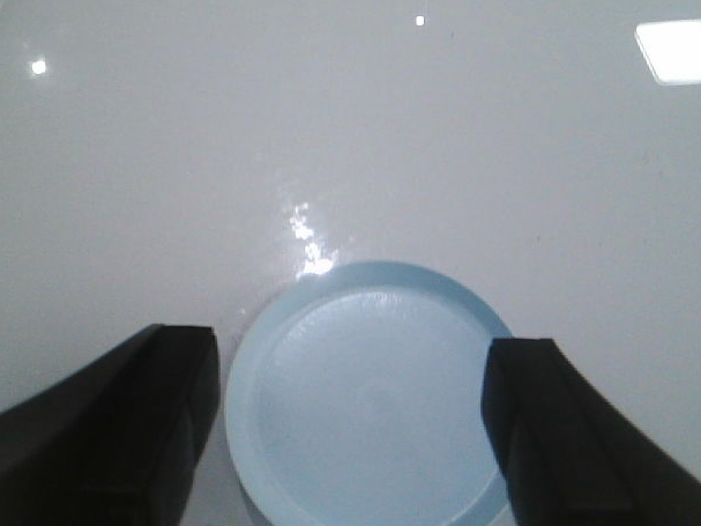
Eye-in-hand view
Estimate the distance between the camera and the plate near (367, 405). (in cm) Roughly is fine. Don't use digits.
=> Thirty-seven centimetres
Find the depth of pixel (27, 402). (in cm) Roughly is fine. Don't use digits.
=> Eight centimetres
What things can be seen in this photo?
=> A light blue round plate or lid, two dark gripper fingers and a pale, shiny surface
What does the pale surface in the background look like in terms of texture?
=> It is smooth and glossy, with bright light reflections and a few tiny dark specks.
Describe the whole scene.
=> A round, light blue plate or lid lies on a shiny, pale surface. Two dark gripper fingers reach in from the lower left and lower right, one on each side of it. Bright patches of light show on the surface near the top of the photo.
